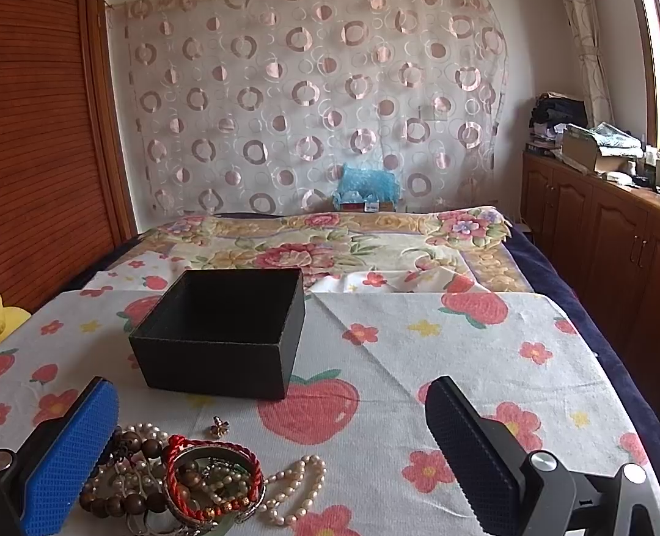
Does the strawberry-print cloth near (x=428, y=354) lie farther from the camera than the small stud near (x=220, y=426)? Return a boolean.
Answer:
true
With the spot at (x=420, y=518) as zero, what's the depth of the spot at (x=102, y=342)?
Answer:
0.171 m
camera-to-spot at (x=162, y=333) minus camera-to-spot at (x=390, y=424)?
Answer:
0.064 m
Guess how far the spot at (x=198, y=118) is from the lens.
Answer:
2.019 m
Tell me which of the spot at (x=366, y=375) and the spot at (x=203, y=174) sits nearer to the lens.
Answer:
the spot at (x=366, y=375)
Say how far the spot at (x=162, y=333) is from the strawberry-print cloth near (x=428, y=354).
Answer:
0.247 m
what is distance between the small stud near (x=220, y=426) and the spot at (x=420, y=518)
Answer:
0.156 m
How much distance lies between the spot at (x=203, y=174) and the spot at (x=102, y=342), point to point?
Answer:
1.991 m
